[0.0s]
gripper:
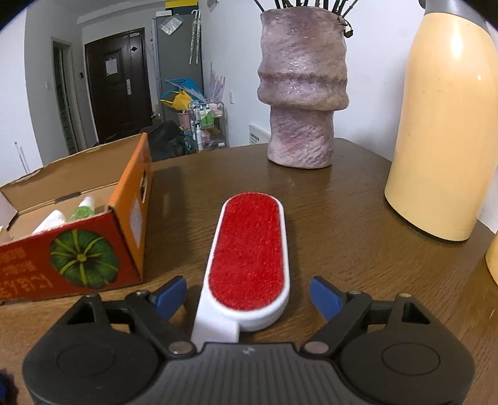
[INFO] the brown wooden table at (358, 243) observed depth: 7.9 in.
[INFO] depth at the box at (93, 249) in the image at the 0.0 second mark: 5.2 in.
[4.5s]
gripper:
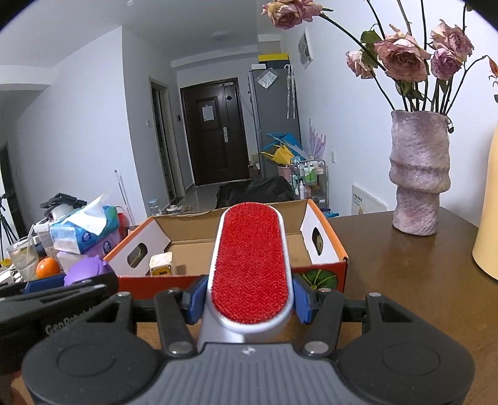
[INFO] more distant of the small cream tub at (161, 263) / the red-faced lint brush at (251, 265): The small cream tub.
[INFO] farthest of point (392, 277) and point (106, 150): Point (106, 150).
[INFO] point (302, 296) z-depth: 4.1 in.
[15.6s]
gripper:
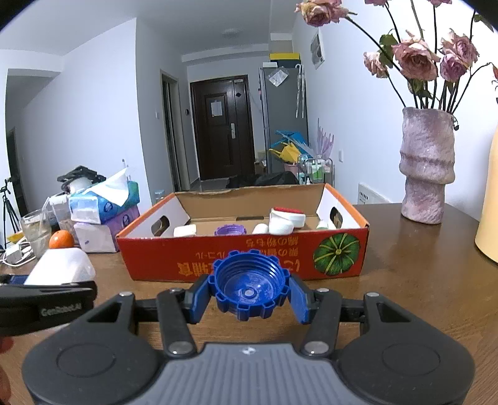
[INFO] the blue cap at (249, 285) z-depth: 5.5 in.
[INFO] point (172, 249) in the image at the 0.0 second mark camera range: 8.0 in.
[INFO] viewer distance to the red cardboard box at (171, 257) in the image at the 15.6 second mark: 11.0 in.
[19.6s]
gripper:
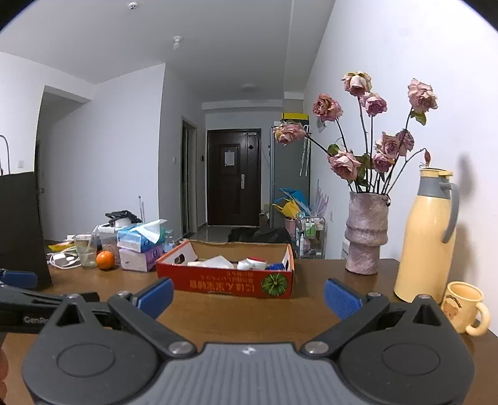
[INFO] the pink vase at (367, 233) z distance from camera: 23.2 in.
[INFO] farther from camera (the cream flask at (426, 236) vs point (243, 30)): Point (243, 30).
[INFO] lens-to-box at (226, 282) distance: 20.2 in.
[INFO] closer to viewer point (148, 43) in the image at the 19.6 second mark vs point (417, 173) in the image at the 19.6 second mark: Point (417, 173) in the image at the 19.6 second mark.
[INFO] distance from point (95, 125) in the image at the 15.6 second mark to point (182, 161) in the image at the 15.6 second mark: 67.3 in.
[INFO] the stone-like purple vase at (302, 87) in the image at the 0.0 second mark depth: 9.9 in.
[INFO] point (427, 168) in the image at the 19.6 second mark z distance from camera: 15.9 in.
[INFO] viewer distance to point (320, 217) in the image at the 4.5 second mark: 13.9 in.
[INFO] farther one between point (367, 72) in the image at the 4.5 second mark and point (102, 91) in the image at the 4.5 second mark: Point (102, 91) in the image at the 4.5 second mark.
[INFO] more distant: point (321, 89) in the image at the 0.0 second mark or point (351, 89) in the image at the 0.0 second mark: Point (351, 89) in the image at the 0.0 second mark.
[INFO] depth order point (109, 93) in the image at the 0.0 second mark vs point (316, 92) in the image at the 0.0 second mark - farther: Point (109, 93) in the image at the 0.0 second mark.
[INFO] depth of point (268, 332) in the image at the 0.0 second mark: 5.3 in.
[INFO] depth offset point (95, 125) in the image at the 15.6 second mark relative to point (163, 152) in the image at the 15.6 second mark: -32.6 in.
